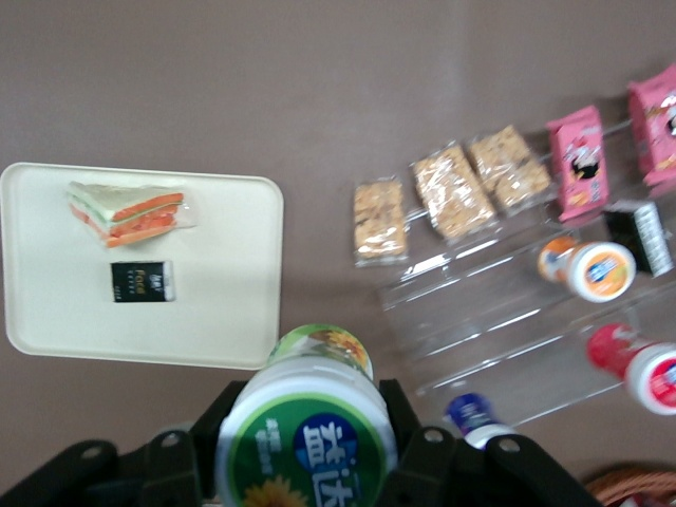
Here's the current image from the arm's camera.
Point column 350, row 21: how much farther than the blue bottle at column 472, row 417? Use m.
0.137
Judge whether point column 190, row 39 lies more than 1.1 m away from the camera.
nope
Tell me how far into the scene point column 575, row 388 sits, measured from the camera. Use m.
0.573
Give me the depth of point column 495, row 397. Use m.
0.577
